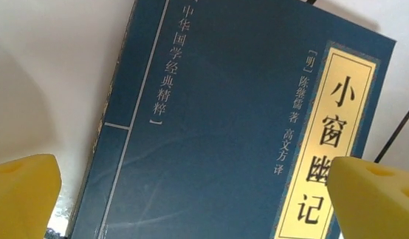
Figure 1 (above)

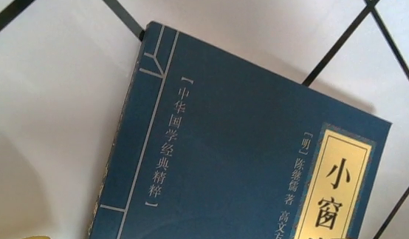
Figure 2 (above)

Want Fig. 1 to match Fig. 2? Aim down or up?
up

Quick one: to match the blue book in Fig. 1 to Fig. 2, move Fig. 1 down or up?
down

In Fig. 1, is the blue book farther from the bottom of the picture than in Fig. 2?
yes

